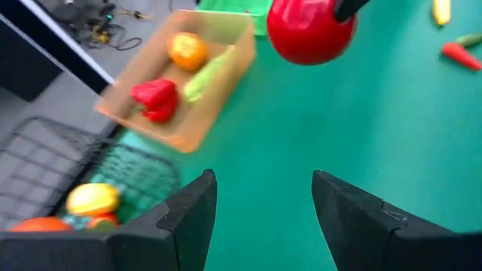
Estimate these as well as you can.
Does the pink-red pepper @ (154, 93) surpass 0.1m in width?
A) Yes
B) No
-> B
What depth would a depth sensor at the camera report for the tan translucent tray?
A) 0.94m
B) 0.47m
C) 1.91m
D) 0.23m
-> B
